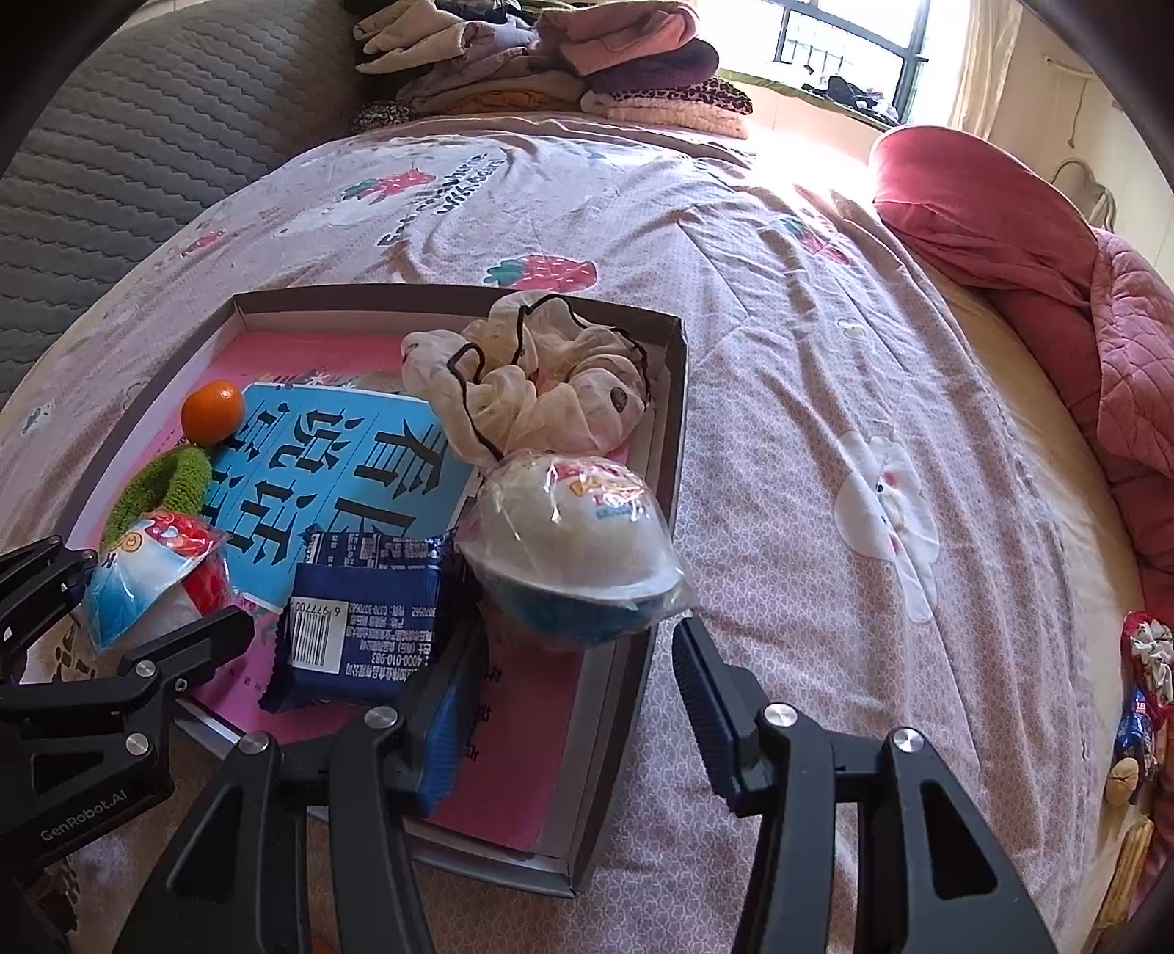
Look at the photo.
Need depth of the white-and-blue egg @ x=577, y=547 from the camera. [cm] 9.1
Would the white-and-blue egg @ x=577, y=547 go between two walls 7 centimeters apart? yes
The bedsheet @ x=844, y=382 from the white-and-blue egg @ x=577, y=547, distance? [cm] 22.0
